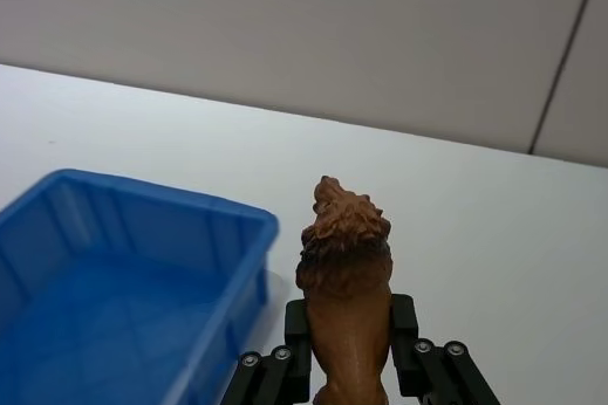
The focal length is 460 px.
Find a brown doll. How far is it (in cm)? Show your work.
Position in the image: (345, 294)
Edges: (303, 293), (390, 296)
Size in the image = √((390 − 303)² + (296 − 293)²) = 87 px
Actual size ≈ 3.1 cm
Depth = focal length × actual size / size in the image = 460 × 3.1 / 87 = 16.4 cm
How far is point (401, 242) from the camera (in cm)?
39.9
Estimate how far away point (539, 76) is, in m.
0.457
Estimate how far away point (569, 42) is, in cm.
43.3
